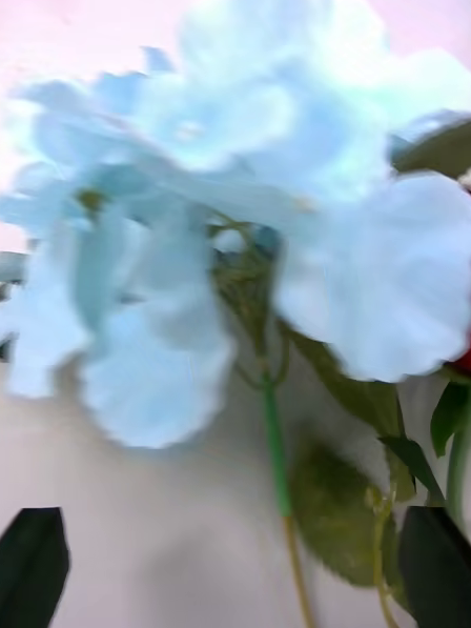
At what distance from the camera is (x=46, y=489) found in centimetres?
15.2

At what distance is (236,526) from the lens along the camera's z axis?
0.146 meters

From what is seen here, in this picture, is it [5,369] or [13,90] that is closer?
[5,369]

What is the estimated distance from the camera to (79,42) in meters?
0.232

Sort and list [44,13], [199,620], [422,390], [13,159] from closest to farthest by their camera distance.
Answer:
[199,620] → [422,390] → [13,159] → [44,13]

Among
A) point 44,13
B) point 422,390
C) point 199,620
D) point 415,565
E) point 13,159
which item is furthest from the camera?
point 44,13

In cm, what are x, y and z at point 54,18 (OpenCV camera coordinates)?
(-10.6, -17.4, 24.0)

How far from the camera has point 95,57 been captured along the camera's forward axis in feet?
0.748

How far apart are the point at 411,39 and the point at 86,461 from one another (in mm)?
268

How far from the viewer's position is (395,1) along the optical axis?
9.31 inches

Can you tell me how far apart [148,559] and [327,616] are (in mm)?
63

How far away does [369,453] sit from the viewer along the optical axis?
152mm

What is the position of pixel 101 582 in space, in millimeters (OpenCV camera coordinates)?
(-46, 93, 141)

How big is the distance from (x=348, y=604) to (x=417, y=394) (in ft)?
0.254

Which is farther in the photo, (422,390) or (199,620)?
(422,390)

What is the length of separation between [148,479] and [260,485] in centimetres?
4.1

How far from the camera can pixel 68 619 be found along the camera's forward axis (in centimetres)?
13.8

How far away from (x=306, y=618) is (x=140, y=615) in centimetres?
5.6

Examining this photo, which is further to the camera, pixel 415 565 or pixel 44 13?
pixel 44 13

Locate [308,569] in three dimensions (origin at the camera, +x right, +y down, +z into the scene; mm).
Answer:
(25, 88, 141)

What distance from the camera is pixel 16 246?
187mm

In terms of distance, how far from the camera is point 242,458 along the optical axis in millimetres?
154
